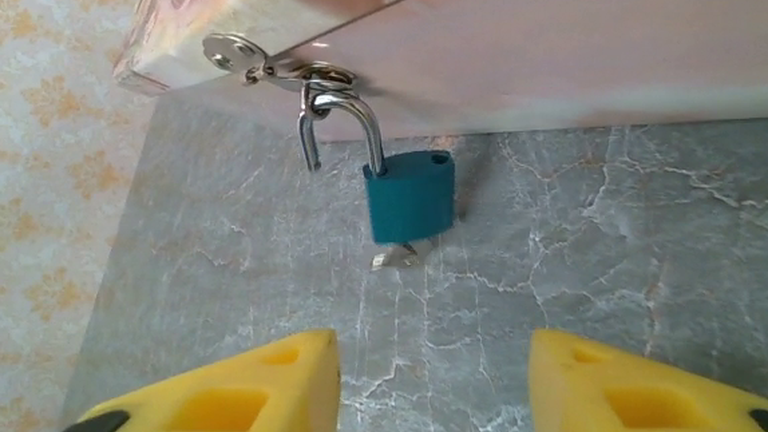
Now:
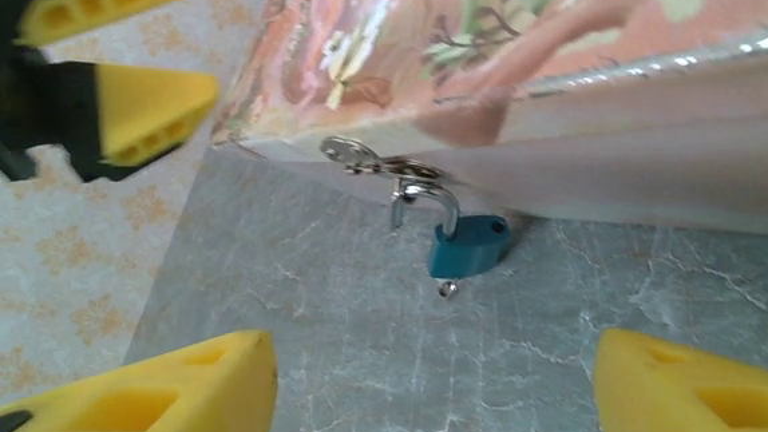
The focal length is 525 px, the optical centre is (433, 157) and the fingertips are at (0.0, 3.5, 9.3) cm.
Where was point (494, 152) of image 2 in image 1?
[397, 30]
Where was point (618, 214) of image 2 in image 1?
[568, 115]
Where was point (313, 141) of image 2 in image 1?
[195, 45]
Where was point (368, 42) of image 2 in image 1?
out of view
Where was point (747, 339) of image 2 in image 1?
[715, 242]
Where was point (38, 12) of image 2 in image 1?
out of view
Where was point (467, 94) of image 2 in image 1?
out of view
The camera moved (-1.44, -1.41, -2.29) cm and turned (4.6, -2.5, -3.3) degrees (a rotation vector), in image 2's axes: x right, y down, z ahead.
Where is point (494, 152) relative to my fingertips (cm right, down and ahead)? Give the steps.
Match in image 1: (397, 30)
Lens distortion: small
With the camera's turn undone = (397, 30) rotated by (-4.6, 2.5, 3.3) degrees = (426, 73)
Shift in y = 73 - 152 = -79 px
Pixels from centre = 73 - 157 = -84 px
Depth = (focal length * move down - pixels from centre * move ahead) / shift = (525 * (-1.41) - (-84) * (-2.29)) / (-79) = (-740.25 - 192.36) / (-79) = -932.61 / (-79) = 11.8 cm
Right of the camera = (x - centre x) * depth / focal length = (494 - 433) * 11.8 / 525 = 1.4 cm
Down from the camera = (y - centre y) * depth / focal length = (152 - 157) * 11.8 / 525 = -0.1 cm
Offset = (right, down, depth) - fingertips = (1.4, -0.1, 11.8) - (0.0, 3.5, 9.3) = (1.4, -3.6, 2.5) cm
Would closing now pinch that exact spot? no
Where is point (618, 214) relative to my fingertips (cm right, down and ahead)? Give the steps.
Match in image 1: (568, 115)
Lens distortion: small
With the camera's turn undone = (568, 115) rotated by (-4.6, 2.5, 3.3) degrees = (593, 166)
Shift in y = 166 - 214 = -48 px
Pixels from centre = 166 - 157 = 9 px
Depth = (focal length * move down - pixels from centre * move ahead) / shift = (525 * (-1.41) - 9 * (-2.29)) / (-48) = (-740.25 - (-20.61)) / (-48) = -719.64 / (-48) = 15.0 cm
Right of the camera = (x - centre x) * depth / focal length = (618 - 433) * 15.0 / 525 = 5.3 cm
Down from the camera = (y - centre y) * depth / focal length = (214 - 157) * 15.0 / 525 = 1.6 cm
Offset = (right, down, depth) - fingertips = (5.3, 1.6, 15.0) - (0.0, 3.5, 9.3) = (5.3, -1.9, 5.7) cm
Would closing now pinch that exact spot? no
